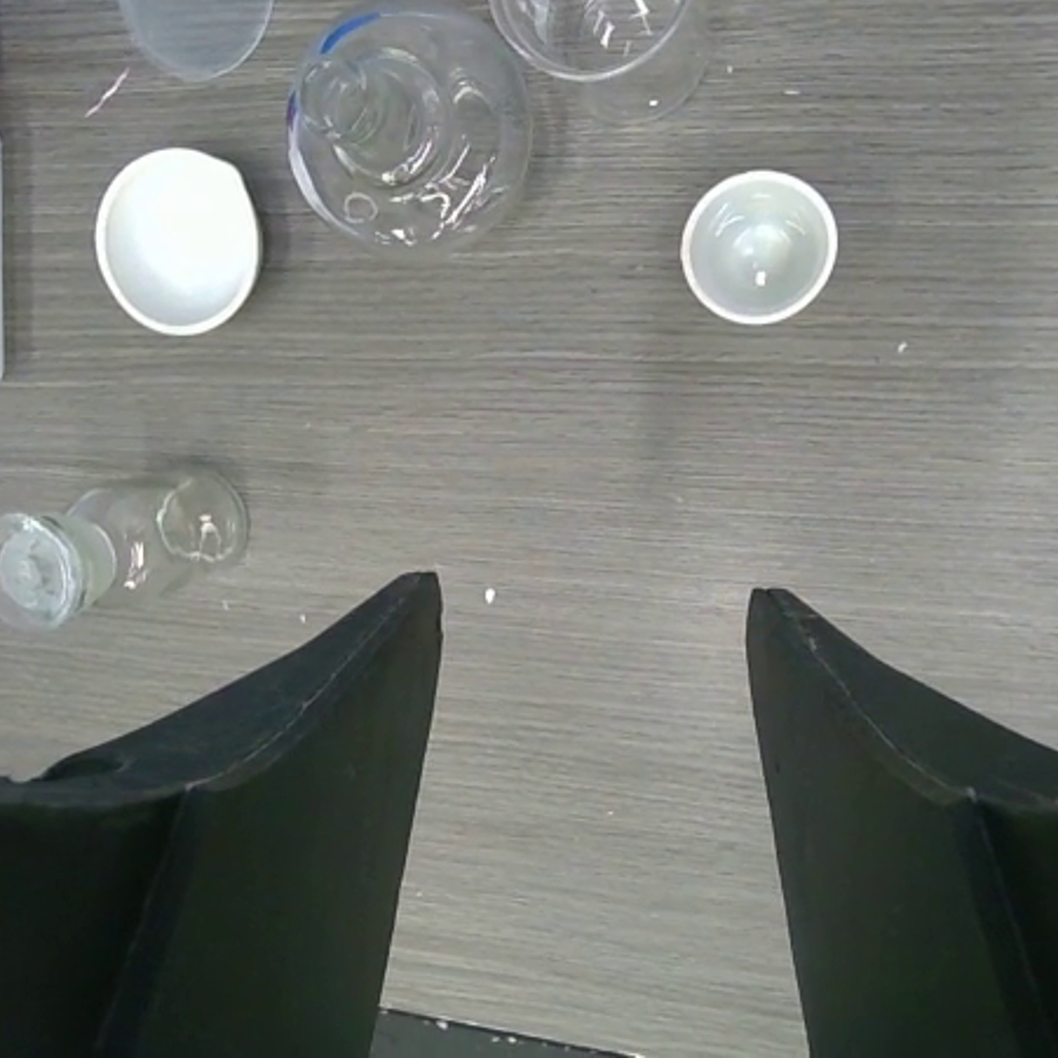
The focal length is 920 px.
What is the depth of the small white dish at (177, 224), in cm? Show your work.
Real span ≈ 6.5 cm
Edges: (178, 148), (178, 334)
Span in the image = 334 − 148 = 186 px
Distance from the camera = focal length × real span ÷ span in the image = 920 × 6.5 ÷ 186 = 32.2 cm
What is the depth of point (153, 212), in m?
0.332
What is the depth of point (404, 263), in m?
0.335
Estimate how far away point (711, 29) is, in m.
0.297
